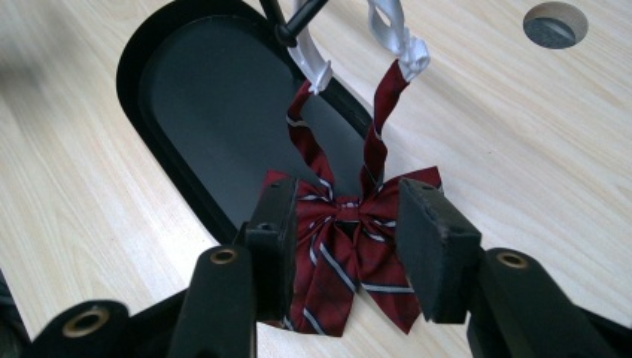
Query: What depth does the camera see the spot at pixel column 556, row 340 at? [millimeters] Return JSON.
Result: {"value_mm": 48}
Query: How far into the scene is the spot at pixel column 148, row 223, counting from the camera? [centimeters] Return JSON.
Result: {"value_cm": 29}
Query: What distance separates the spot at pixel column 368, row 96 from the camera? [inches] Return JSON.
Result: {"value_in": 11}
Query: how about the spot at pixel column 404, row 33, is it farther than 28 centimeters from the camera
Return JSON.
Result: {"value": false}
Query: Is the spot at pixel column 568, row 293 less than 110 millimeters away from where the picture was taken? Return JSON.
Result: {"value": false}
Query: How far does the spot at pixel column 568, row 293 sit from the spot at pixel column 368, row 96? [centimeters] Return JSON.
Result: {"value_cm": 21}
